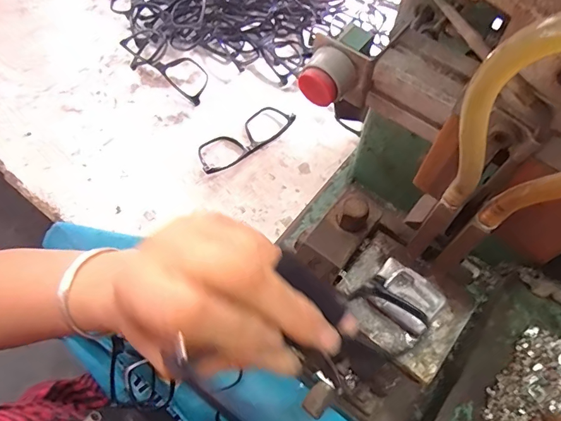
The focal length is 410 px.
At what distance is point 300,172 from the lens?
55.7 cm

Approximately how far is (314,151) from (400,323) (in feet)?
1.157

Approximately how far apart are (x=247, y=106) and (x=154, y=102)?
0.140 metres

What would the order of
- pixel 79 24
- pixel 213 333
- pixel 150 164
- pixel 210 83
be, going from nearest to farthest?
pixel 213 333, pixel 150 164, pixel 210 83, pixel 79 24

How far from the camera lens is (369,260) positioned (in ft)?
0.922

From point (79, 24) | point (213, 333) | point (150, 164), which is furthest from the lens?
point (79, 24)

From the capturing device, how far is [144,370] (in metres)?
0.458

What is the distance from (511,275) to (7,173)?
2.052ft

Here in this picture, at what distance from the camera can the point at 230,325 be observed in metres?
0.169

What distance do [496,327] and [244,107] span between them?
0.424 metres

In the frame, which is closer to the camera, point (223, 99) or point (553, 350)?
point (553, 350)

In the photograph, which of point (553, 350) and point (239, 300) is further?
point (553, 350)

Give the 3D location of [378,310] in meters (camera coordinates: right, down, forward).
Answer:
(0.061, 0.063, 0.262)

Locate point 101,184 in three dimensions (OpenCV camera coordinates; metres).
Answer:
(-0.241, -0.036, 0.550)

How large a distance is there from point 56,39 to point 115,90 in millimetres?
170

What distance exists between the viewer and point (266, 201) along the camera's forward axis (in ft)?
1.755

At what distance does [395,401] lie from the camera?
37.6 centimetres

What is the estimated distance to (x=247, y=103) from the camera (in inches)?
24.04

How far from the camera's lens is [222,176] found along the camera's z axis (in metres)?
0.552

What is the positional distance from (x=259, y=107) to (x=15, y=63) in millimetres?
408

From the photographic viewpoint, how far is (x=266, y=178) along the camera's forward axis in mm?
553

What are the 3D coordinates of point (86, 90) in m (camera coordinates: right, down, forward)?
(-0.298, -0.184, 0.627)

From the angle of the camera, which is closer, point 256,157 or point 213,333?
point 213,333
